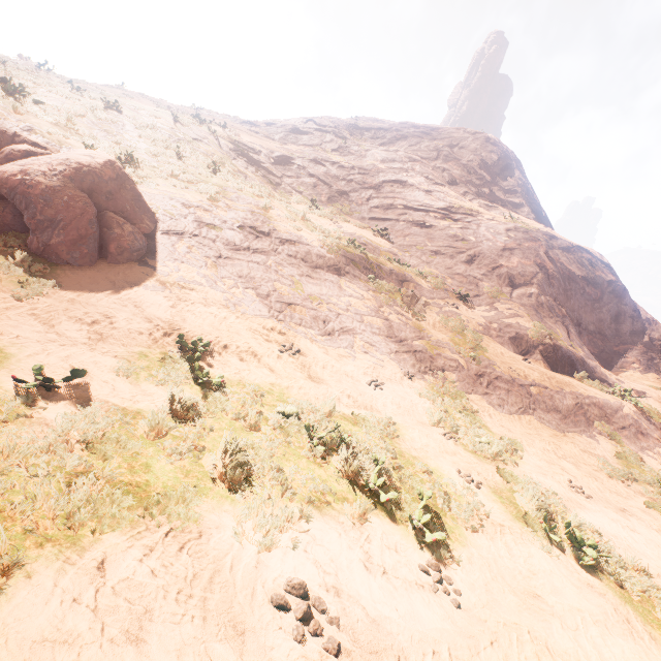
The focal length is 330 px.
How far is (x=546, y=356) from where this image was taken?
15.3m

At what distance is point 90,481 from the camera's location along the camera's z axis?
3547 millimetres

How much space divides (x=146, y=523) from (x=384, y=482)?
380 cm

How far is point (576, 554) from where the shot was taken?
5668 millimetres

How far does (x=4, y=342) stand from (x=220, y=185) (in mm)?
11642

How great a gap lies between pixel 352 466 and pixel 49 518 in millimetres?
3809

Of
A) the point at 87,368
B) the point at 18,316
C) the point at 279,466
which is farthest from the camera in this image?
the point at 18,316

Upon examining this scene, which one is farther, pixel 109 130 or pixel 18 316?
pixel 109 130

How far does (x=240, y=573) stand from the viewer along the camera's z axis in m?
3.25

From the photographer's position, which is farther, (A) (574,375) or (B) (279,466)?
(A) (574,375)

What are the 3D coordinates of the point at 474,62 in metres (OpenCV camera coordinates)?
(33.59, -62.49, 77.06)

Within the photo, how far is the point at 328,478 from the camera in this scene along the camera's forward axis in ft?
17.6

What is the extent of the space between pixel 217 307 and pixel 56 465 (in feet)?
20.9

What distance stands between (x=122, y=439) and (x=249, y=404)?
91.3 inches

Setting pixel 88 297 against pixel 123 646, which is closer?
pixel 123 646

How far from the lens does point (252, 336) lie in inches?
365

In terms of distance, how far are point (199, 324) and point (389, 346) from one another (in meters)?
6.38

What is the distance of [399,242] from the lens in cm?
2023

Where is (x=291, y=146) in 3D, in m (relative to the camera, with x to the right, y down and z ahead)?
(-3.41, -16.22, 29.08)

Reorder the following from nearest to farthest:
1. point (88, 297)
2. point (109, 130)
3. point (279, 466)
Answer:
1. point (279, 466)
2. point (88, 297)
3. point (109, 130)

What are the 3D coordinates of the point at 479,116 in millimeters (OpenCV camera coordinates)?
(35645, -51186, 78938)

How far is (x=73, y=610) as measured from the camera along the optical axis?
7.84 feet

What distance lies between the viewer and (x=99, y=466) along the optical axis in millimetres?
3924
